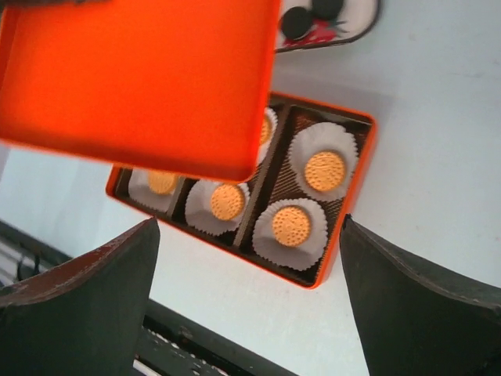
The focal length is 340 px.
Suppose this picture is shown in a mirrored, selfie-style preview. Does the lid appear on the right or left side of the golden round cookie at pixel (292, 226)? right
If the golden round cookie at pixel (292, 226) were picked up and set down right beside the lid, would it have moved mostly away from the camera or toward the camera? toward the camera
Moving rightward in the image from the lid, is the gripper heading away from or toward the golden round cookie at pixel (292, 226)? toward
Sweeping a ruler's edge bottom-to-top across the picture, which object does it meet first, the lid or the golden round cookie at pixel (292, 226)? the golden round cookie
